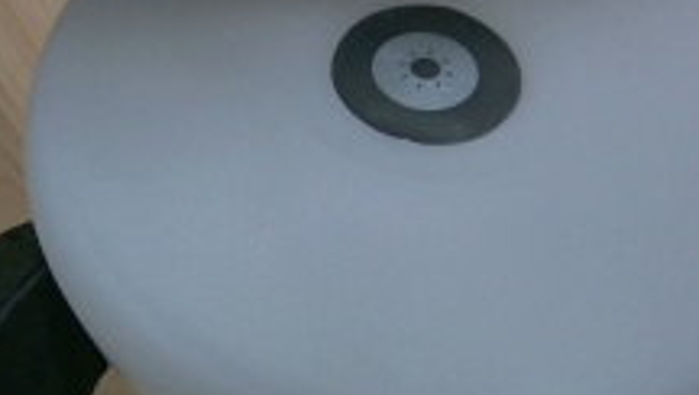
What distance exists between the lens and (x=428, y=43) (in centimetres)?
6.3

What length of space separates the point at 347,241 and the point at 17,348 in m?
0.036

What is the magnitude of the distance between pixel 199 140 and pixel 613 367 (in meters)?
0.036

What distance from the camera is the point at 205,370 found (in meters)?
0.050

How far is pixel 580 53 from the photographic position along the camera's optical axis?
0.064 meters

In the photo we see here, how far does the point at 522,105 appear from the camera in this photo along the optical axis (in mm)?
60

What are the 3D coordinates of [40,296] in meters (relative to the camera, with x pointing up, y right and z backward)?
(-0.010, -0.031, -0.070)

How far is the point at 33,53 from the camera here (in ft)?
0.773

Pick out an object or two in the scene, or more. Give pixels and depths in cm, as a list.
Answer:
- white cylinder (432,296): 5.1 cm

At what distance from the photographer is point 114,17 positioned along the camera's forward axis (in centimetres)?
6.6

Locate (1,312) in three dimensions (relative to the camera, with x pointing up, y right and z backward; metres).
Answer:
(-0.011, -0.032, -0.064)

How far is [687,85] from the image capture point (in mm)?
63

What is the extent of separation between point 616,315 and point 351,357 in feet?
0.064

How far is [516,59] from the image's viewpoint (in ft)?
0.205
